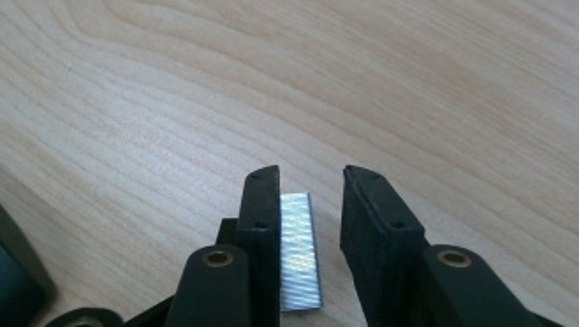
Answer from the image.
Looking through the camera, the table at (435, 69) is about 15.4cm away.
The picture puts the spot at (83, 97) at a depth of 14.8cm.
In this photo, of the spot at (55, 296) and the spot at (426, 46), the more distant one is the spot at (426, 46).
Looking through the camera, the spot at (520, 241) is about 12.8cm away.
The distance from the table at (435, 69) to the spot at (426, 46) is 1.1cm.
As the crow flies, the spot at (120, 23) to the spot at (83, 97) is 3.8cm.
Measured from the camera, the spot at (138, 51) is 15.6cm away.
